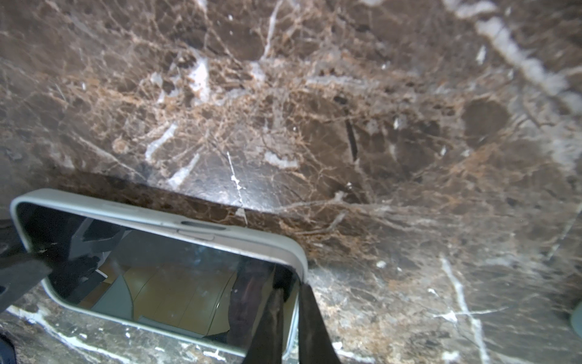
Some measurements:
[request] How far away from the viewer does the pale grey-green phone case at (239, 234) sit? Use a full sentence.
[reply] The camera depth at the pale grey-green phone case at (239, 234) is 96 mm.
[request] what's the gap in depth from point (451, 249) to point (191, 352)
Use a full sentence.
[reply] Taking point (451, 249) as the reference, point (191, 352) is farther away by 44 mm.
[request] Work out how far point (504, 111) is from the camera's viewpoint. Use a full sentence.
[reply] The picture puts point (504, 111) at a depth of 75 mm.
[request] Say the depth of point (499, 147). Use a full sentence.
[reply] The distance between the lens and point (499, 147) is 79 mm.
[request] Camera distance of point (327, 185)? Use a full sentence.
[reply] The camera sees point (327, 185) at a depth of 92 mm.
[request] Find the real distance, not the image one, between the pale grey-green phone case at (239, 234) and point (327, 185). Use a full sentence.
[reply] The vector from the pale grey-green phone case at (239, 234) to point (327, 185) has a length of 46 mm.
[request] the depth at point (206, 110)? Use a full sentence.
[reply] The distance between the lens and point (206, 110) is 89 mm.
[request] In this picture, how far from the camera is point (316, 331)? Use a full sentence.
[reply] Point (316, 331) appears at a camera distance of 66 mm.
